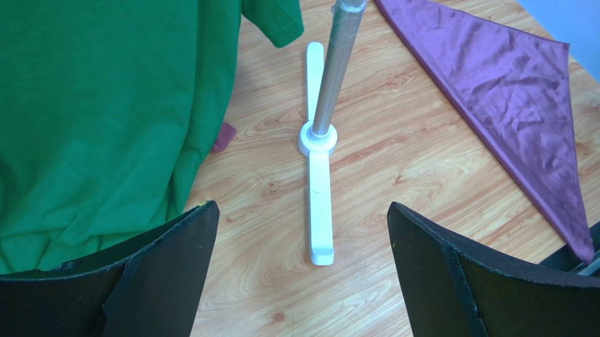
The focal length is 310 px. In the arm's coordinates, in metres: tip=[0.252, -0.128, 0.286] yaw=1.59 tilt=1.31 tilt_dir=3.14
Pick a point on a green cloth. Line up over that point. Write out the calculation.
Green cloth: at (117, 67)
Spot straight below the gripper: (284, 274)
Offset right in the image ≈ -0.164 m
Offset up in the image ≈ 0.155 m
Image right, in the arm's axes = (cos(yaw), sin(yaw)) = (cos(1.59), sin(1.59)) = (-0.019, 1.000)
Image up, in the arm's axes = (-sin(yaw), cos(yaw)) = (-1.000, -0.019)
Move = offset right * image right + offset up * image up = -0.164 * (-0.019, 1.000) + 0.155 * (-1.000, -0.019) = (-0.152, -0.167) m
New position = tip + move = (0.252, -0.128) + (-0.152, -0.167) = (0.100, -0.295) m
Distance to move = sqrt((-0.152)^2 + (-0.167)^2) = 0.226 m
Lined up already (within 0.02 m)? 0.226 >= 0.02, so no
